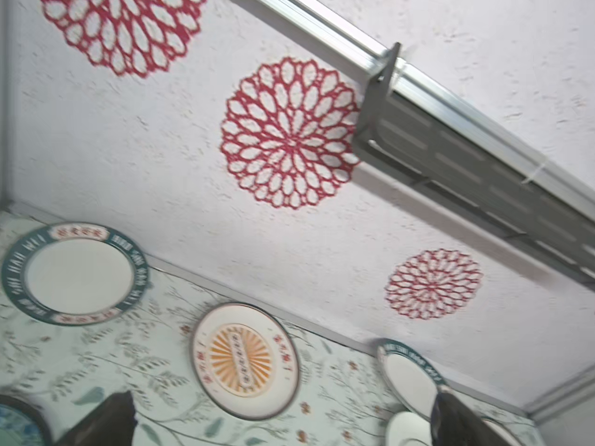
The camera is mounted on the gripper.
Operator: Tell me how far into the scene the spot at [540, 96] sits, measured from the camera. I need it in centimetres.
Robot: 42.4 centimeters
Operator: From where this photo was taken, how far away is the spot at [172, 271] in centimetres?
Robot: 53.7 centimeters
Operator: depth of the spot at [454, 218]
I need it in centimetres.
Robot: 53.2 centimeters
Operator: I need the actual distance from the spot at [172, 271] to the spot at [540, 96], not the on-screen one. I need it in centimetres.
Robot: 58.8 centimeters
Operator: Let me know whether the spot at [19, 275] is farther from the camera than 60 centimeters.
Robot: No
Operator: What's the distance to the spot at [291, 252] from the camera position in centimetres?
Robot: 56.5 centimeters
